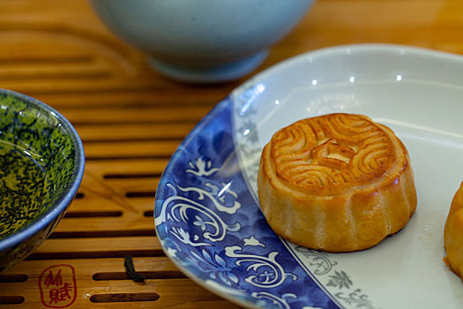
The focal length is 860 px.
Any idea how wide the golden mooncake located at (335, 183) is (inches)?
~2.3 inches

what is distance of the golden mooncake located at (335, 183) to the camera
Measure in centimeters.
~31.4 centimeters

